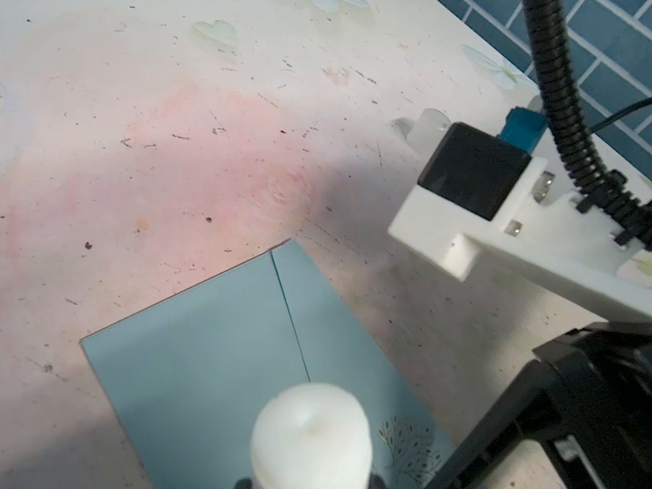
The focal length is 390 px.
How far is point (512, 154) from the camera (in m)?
0.133
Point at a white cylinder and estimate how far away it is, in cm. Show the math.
Position in the image: (311, 440)
Edge pixels: (253, 484), (367, 484)
Apparent span = 367 - 253 = 114 px
Real span ≈ 2.0 cm
Distance = focal length × real span / apparent span = 390 × 2.0 / 114 = 6.8 cm
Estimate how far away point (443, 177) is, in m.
0.143
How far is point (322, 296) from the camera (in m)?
0.204
